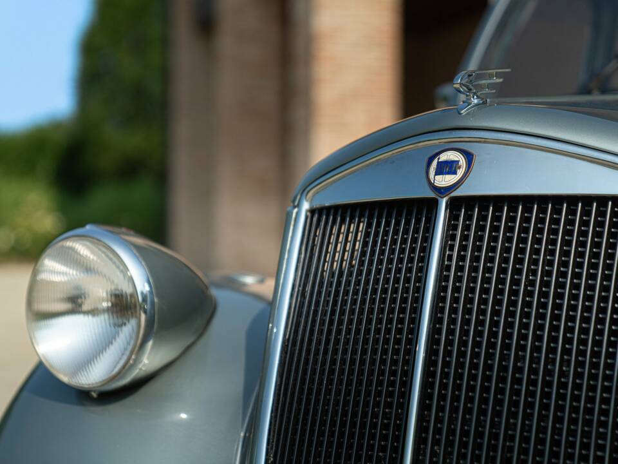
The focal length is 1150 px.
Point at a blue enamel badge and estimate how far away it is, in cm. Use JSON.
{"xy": [449, 169], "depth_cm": 139.2}
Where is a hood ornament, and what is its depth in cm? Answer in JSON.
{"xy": [476, 86], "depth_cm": 147.4}
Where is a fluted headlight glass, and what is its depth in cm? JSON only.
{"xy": [83, 311], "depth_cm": 156.6}
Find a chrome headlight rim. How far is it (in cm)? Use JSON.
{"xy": [142, 301], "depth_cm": 154.7}
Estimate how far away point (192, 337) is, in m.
1.648
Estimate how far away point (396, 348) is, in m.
1.418
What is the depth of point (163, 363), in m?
1.599
